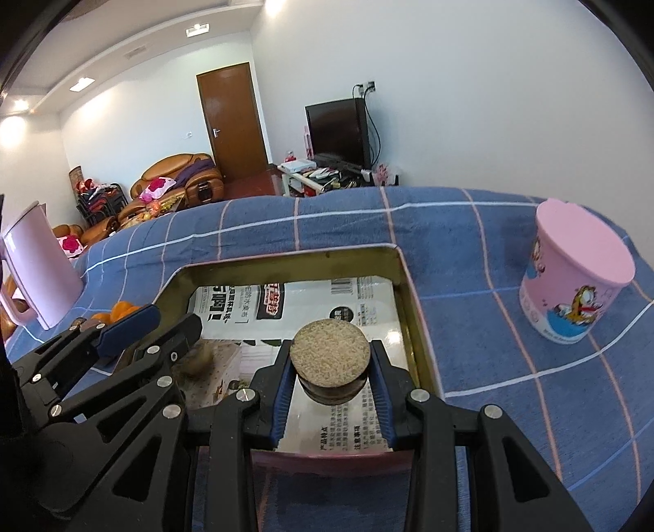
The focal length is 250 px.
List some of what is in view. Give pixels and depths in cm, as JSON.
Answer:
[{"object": "oranges", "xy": [119, 309], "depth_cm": 20.0}]

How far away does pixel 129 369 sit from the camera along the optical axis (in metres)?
0.080

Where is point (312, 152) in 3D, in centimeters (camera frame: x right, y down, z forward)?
(-14.4, -107.5, 188.3)

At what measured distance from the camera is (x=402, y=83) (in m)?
0.947

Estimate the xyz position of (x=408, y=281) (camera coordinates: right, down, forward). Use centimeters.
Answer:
(4.9, 0.0, 15.1)

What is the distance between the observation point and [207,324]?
20.8cm

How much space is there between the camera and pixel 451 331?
0.570 ft

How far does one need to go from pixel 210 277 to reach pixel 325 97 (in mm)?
2055

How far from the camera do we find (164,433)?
5.0cm

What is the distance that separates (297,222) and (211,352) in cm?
14.4

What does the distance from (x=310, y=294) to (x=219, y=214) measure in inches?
5.89

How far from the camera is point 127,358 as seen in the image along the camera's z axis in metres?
0.130

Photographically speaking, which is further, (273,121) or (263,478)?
(273,121)

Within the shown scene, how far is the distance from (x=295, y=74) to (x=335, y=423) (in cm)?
279.9

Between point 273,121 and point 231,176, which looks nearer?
point 273,121

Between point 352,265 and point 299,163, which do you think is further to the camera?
point 299,163

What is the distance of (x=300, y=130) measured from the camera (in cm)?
232.3

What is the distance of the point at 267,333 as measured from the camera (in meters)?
0.194
